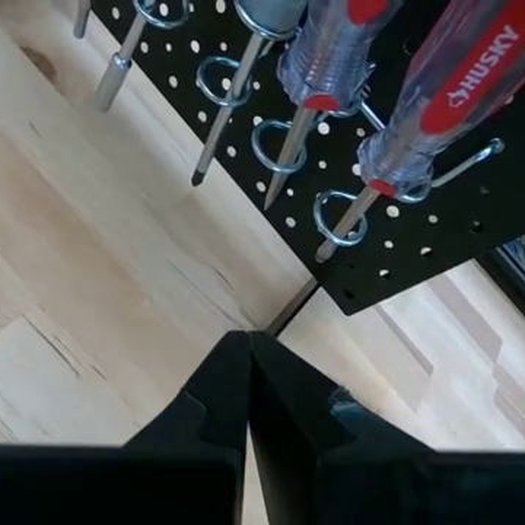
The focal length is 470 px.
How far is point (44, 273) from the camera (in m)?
0.217
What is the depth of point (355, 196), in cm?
20.7
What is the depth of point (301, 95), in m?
0.156
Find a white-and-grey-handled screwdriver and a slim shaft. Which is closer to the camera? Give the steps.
White-and-grey-handled screwdriver: at (324, 60), depth ≈ 14.5 cm
Slim shaft: at (255, 41), depth ≈ 17.3 cm
Depths: 14.5 < 17.3
Answer: white-and-grey-handled screwdriver
